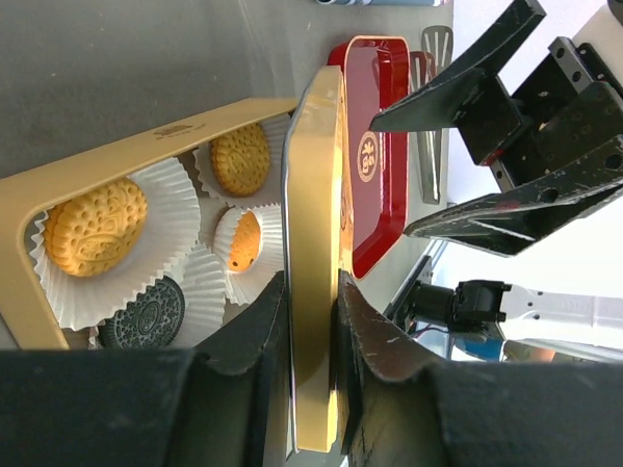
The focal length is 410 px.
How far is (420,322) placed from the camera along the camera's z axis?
69.1cm

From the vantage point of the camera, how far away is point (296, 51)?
1.022 ft

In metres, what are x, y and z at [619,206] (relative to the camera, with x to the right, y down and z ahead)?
(0.564, -0.050, 0.737)

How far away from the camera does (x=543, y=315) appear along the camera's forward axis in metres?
0.535

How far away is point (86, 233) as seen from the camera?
6.56 inches

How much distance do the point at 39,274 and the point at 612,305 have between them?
59.0cm

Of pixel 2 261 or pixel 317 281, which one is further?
pixel 2 261

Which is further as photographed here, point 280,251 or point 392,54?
point 392,54

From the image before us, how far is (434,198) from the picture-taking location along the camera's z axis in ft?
2.181

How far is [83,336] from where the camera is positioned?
0.184m

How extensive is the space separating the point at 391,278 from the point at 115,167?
0.488 meters

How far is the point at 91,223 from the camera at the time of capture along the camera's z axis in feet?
0.548

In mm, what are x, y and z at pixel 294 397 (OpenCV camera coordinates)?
(-5, 52, 129)

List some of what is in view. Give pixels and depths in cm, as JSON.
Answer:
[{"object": "yellow lid", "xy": [316, 185], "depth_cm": 9.8}]

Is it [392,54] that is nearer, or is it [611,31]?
[611,31]

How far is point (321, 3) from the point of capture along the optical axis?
1.036 feet

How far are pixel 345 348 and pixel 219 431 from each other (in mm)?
42

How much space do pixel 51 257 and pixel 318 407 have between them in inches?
4.76
